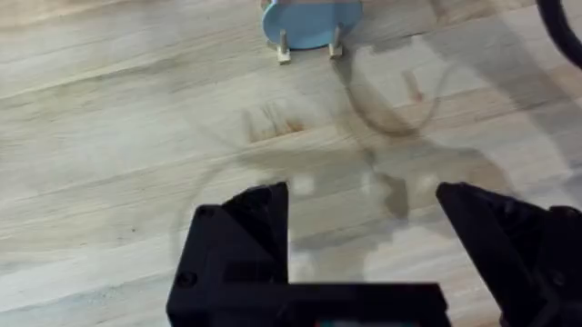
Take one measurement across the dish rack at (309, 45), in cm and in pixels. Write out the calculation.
Physical size: about 10.4 cm
Opposite edges: (264, 32), (347, 32)
Size in pixels = 347 - 264 = 83 px
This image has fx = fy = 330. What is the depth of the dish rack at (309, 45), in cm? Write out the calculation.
Distance = focal length * physical size / size in pixels = 330 * 10.4 / 83 = 41.3 cm
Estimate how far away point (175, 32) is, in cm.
44.7
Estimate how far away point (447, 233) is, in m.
0.436
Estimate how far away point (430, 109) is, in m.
0.442
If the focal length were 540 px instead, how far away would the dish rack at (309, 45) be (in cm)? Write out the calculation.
Distance = focal length * physical size / size in pixels = 540 * 10.4 / 83 = 67.7 cm
